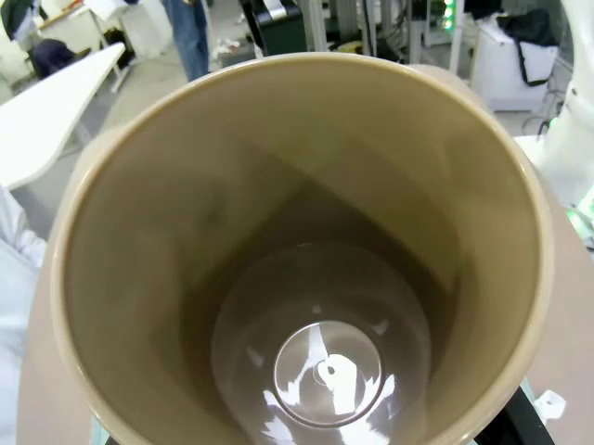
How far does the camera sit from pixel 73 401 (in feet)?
0.737

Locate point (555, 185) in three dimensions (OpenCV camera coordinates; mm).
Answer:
(422, -68, 433)

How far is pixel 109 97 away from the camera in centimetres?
255.2

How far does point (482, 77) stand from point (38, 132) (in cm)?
213.5

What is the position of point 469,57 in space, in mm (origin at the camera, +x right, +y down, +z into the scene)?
(1351, -1331, 2174)

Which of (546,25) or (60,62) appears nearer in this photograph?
(546,25)

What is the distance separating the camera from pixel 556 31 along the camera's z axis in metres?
1.294

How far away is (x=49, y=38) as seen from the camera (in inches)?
96.64

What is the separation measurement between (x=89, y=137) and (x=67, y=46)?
3.098 m

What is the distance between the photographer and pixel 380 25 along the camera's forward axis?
1.994 metres

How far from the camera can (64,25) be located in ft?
7.866

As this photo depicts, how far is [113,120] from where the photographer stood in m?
2.256

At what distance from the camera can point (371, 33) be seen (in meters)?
1.530

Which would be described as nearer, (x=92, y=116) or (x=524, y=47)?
(x=524, y=47)

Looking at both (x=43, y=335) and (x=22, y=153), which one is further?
(x=22, y=153)

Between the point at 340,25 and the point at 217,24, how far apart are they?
1759 mm

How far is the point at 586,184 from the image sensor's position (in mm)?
385

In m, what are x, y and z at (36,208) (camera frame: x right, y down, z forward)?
(-1.772, -0.132, 1.816)

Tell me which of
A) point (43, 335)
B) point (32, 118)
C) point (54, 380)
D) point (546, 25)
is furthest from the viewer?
point (546, 25)

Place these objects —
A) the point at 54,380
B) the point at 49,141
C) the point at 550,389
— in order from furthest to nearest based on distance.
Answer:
the point at 49,141 → the point at 54,380 → the point at 550,389

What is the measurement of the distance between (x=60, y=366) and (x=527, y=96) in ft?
7.830

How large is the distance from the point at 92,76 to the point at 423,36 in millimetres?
2458

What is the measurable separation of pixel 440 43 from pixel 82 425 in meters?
3.043
